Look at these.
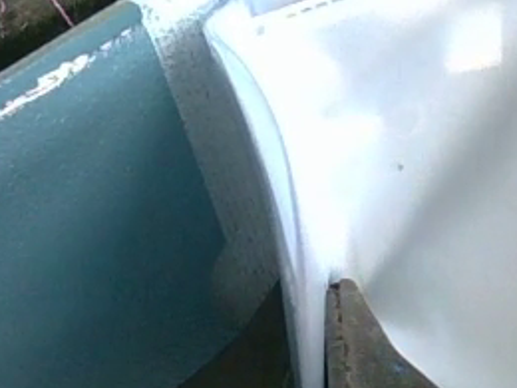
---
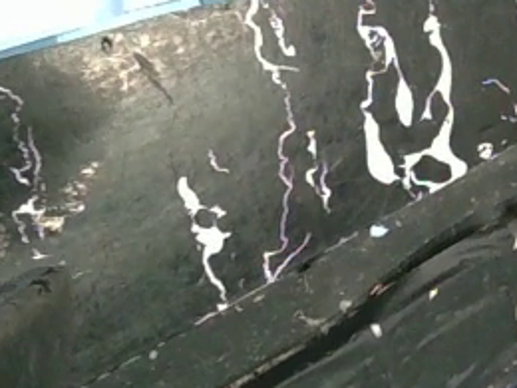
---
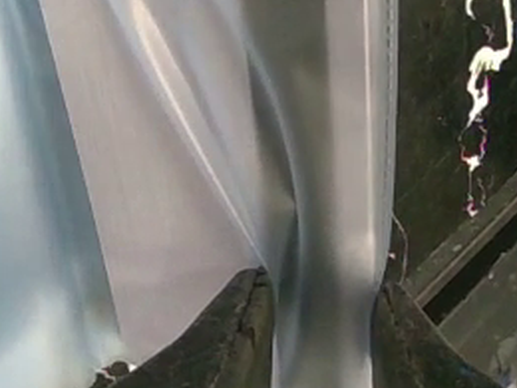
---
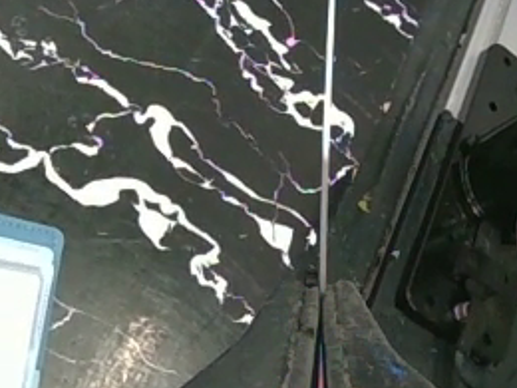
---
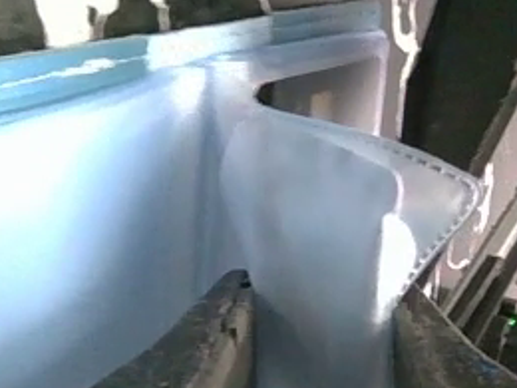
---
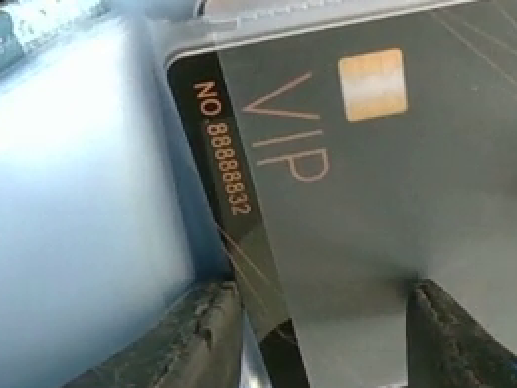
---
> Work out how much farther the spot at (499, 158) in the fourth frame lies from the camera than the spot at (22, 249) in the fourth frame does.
10.5 centimeters more distance.
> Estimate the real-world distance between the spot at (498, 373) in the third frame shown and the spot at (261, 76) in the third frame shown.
About 24.5 centimeters, straight-line.
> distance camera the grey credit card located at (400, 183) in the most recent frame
The depth is 13.3 centimeters.
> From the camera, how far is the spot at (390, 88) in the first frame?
Around 12.9 centimeters.
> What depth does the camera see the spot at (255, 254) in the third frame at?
About 14.3 centimeters from the camera.
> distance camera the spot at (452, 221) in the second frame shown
The spot at (452, 221) in the second frame shown sits about 30.8 centimeters away.
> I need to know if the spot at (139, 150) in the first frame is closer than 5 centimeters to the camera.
no
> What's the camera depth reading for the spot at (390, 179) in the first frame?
Somewhere near 13.6 centimeters.
